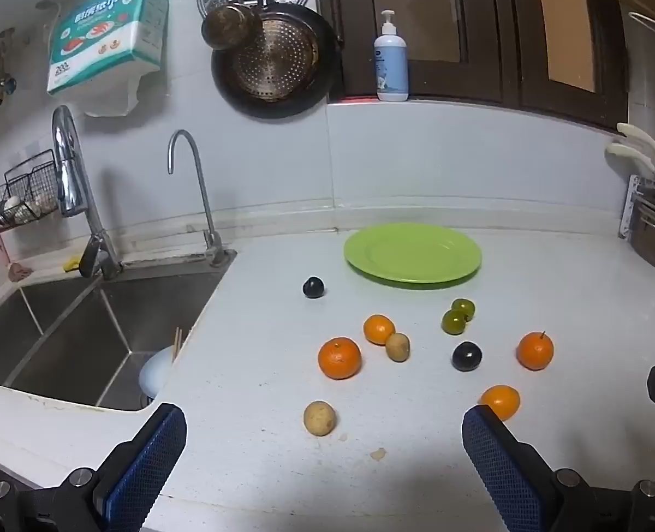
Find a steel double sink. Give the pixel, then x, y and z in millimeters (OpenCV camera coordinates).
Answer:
[72,334], at (-510, 118, 518)

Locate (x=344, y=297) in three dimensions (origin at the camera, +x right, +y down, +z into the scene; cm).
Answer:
(2.3, 4.1, 44.3)

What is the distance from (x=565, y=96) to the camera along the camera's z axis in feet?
1.818

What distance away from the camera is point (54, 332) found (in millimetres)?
470

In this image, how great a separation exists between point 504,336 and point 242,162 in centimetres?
54.1

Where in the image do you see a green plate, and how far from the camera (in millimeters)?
[413, 253], 535 millimeters

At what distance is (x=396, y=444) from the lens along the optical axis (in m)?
0.239

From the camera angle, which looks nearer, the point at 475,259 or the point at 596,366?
the point at 596,366

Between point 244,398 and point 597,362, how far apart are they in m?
0.396

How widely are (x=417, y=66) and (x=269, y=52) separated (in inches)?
11.49

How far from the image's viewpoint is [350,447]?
0.242 meters

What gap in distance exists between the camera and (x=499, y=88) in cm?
57.5

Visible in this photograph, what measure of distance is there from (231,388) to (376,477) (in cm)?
16.9

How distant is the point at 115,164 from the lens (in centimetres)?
61.6

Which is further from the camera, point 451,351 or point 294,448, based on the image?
point 451,351

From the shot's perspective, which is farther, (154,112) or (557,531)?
(154,112)

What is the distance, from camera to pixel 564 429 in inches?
8.68

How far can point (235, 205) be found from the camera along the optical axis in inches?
26.06

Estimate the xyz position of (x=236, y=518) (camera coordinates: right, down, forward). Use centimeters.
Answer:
(-6.7, 18.0, 18.6)
